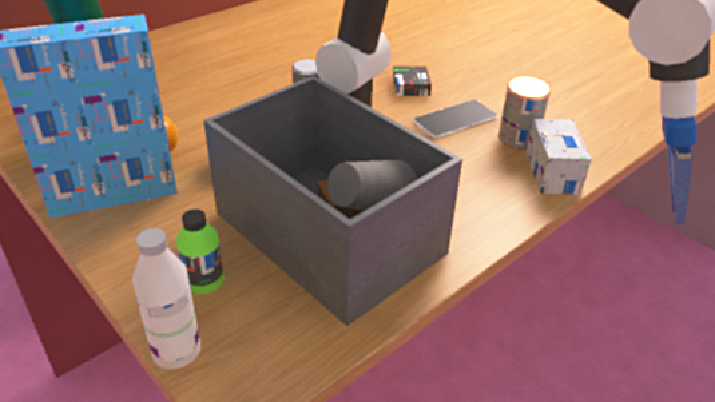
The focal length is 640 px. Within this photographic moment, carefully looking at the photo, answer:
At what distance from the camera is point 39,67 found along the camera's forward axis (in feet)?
2.724

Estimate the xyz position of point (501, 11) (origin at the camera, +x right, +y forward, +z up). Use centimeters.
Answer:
(37.4, 164.8, 49.3)

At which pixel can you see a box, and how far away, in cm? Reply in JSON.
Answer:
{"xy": [412, 80], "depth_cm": 128.5}

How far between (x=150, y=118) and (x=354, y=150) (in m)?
0.307

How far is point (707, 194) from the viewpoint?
225.7 centimetres

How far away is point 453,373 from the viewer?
1893 mm

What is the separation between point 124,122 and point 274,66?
1.699 ft

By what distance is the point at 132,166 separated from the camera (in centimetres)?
96.8

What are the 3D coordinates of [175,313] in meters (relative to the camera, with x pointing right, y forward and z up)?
(-0.202, 0.716, -0.125)

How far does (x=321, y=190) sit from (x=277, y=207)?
0.412ft

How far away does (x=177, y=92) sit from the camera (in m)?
1.279

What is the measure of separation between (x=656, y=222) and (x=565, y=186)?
1.619m

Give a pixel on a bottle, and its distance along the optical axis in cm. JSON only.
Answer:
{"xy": [165, 302], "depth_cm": 69.9}

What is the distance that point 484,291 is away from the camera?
7.040 feet

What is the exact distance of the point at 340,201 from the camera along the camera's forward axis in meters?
0.835

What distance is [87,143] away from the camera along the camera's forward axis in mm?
920

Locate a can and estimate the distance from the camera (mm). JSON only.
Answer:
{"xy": [521, 111], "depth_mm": 1099}
